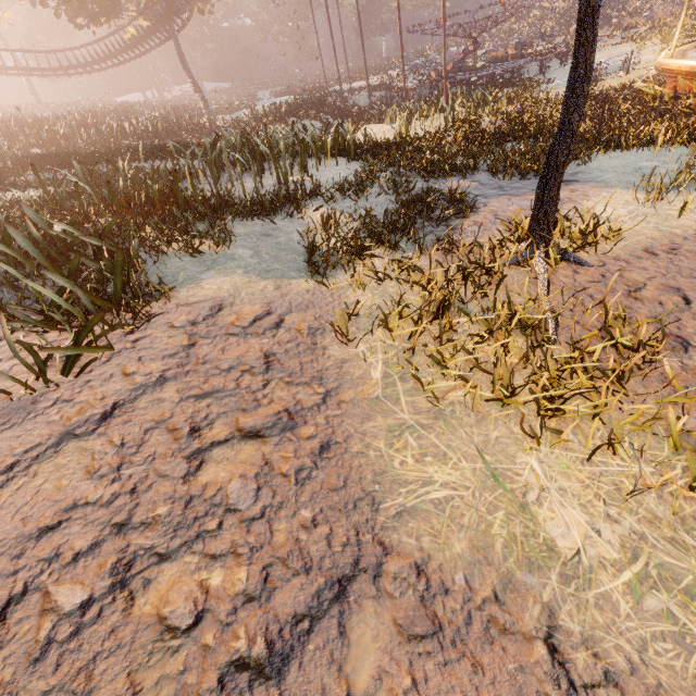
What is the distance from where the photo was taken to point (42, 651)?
4.83 ft

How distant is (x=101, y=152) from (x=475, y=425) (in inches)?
722

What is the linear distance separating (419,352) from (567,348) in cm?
135

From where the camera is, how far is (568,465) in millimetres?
2303

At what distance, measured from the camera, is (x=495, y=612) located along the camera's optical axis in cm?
166

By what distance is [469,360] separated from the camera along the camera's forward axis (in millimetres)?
2904

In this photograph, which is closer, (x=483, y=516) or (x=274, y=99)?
(x=483, y=516)

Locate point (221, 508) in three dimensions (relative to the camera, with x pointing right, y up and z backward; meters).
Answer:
(-0.74, -0.94, -2.04)

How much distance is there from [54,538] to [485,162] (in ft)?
30.4

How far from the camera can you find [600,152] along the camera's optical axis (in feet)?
23.4

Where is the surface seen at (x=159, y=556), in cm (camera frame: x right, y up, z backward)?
(-98, -108, -180)

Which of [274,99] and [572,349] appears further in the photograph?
[274,99]

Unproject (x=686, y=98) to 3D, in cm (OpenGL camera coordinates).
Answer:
(1090, 803, -1120)

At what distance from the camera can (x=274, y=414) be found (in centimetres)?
266

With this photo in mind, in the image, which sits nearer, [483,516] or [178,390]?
[483,516]

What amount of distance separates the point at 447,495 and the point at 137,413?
229cm

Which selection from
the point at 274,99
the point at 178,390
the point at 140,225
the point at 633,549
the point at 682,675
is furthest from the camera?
the point at 274,99

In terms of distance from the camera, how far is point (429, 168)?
7.73 m

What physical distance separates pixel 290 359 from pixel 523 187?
18.8 ft

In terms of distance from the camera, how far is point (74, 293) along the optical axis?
136 inches

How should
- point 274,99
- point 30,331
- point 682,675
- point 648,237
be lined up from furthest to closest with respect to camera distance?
point 274,99 > point 648,237 > point 30,331 > point 682,675

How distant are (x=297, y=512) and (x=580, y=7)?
4.57 m

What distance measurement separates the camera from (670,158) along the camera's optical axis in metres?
5.96
